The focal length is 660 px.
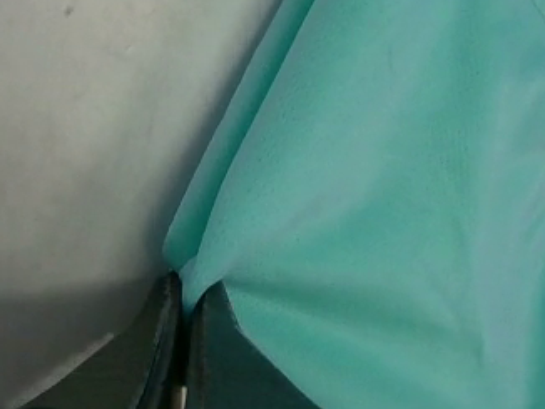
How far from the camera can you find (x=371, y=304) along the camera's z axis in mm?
190

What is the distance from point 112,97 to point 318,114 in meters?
0.05

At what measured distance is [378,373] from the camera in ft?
0.66

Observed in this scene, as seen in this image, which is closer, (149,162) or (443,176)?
(149,162)

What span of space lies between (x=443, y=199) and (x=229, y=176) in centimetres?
8.8

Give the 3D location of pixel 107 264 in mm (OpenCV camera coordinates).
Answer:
(-36, 13, 140)

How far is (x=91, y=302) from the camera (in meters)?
0.14

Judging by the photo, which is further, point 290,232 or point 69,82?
point 290,232

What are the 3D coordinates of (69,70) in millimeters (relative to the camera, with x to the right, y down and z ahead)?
(-40, -26, 126)

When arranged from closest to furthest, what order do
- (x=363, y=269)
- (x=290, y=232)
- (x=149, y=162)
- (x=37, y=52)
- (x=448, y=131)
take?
(x=37, y=52)
(x=149, y=162)
(x=290, y=232)
(x=363, y=269)
(x=448, y=131)

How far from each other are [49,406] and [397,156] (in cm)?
13.8

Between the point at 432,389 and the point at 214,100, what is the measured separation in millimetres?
129

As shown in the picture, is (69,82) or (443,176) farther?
(443,176)

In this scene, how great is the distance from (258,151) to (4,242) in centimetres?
6.0

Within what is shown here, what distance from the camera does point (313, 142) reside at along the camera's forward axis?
164 mm

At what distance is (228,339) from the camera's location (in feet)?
0.33

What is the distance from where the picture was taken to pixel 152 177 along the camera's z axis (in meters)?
0.14

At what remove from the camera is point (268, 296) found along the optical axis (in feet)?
0.54

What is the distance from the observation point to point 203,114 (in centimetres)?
15.1

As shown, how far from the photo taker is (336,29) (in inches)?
6.43

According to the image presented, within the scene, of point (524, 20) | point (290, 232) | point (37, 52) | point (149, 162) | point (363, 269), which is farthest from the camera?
point (524, 20)

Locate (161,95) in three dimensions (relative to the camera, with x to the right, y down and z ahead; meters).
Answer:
(-0.024, -0.024, 0.142)

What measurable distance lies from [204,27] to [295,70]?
0.02 meters
